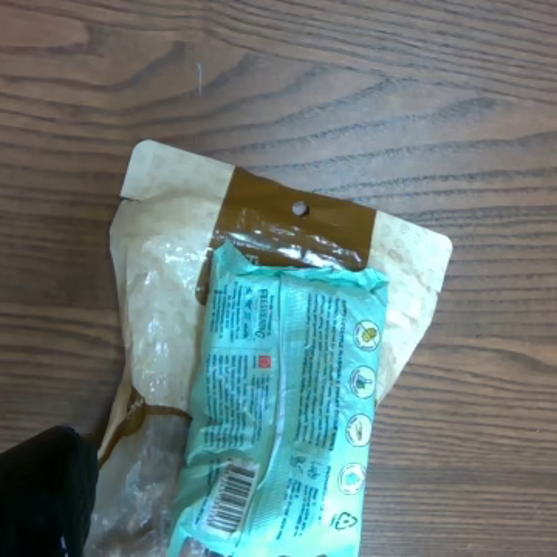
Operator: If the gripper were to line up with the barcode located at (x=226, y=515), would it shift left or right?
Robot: left
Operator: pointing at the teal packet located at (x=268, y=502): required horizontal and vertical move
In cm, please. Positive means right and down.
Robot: -2.3, 9.3
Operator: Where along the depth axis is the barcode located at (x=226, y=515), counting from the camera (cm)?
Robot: 19.3
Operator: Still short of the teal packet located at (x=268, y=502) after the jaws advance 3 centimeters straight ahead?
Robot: Yes
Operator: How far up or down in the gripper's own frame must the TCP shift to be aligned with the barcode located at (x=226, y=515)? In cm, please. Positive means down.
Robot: 9.5
